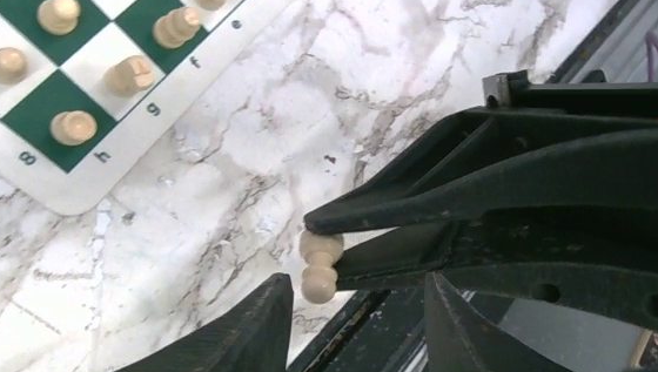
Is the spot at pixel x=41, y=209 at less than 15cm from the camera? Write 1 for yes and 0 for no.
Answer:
0
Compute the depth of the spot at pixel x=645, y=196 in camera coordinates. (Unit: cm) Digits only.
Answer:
12.9
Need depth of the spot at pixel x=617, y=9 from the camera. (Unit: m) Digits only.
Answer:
0.576
